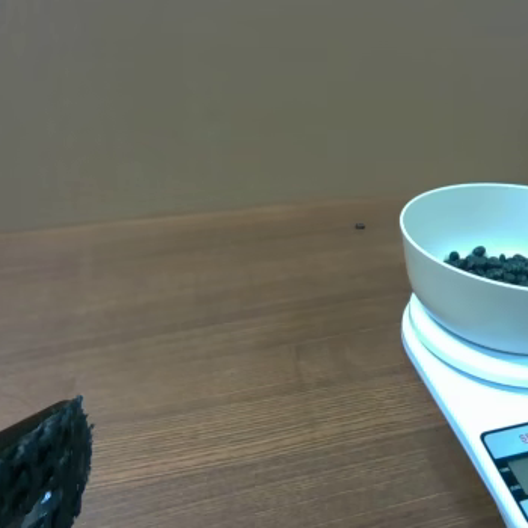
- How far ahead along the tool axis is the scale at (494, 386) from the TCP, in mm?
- 171 millimetres.
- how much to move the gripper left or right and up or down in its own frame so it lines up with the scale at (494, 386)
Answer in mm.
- Right by 105 millimetres; down by 137 millimetres.
